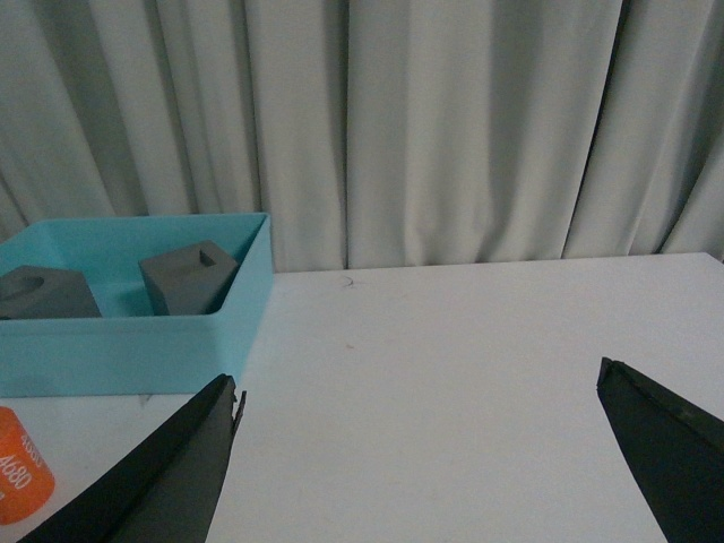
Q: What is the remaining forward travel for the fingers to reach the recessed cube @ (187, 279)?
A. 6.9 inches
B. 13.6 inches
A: B
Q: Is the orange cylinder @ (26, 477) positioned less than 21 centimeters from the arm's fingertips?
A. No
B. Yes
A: A
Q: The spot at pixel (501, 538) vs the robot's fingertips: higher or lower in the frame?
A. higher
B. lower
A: B
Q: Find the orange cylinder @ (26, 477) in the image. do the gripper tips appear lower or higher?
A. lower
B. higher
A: B
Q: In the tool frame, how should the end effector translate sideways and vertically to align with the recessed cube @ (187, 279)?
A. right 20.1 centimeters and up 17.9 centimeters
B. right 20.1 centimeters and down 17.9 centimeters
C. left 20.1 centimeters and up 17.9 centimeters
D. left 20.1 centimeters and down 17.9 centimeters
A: D
